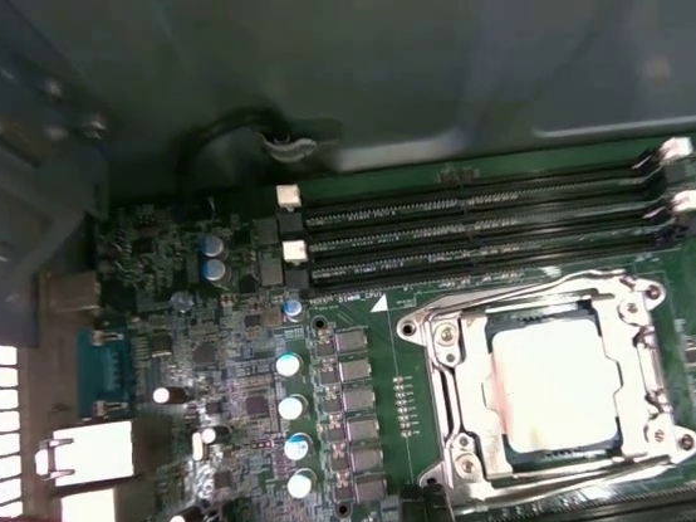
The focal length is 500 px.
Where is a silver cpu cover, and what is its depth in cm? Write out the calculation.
Pixel: (553, 405)
Endpoints: (435, 408), (660, 367)
Size in pixels = sqrt((660 - 435)**2 + (408 - 367)**2) = 229 px
Physical size ~ 8.4 cm
Depth = focal length * physical size / size in pixels = 500 * 8.4 / 229 = 18.3 cm
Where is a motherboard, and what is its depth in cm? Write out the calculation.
Pixel: (550, 332)
Endpoints: (428, 165), (454, 510)
Size in pixels = sqrt((454 - 428)**2 + (510 - 165)**2) = 346 px
Physical size ~ 12.8 cm
Depth = focal length * physical size / size in pixels = 500 * 12.8 / 346 = 18.5 cm
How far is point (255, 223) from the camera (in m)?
0.186
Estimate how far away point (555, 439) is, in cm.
17.2
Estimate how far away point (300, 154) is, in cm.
17.7
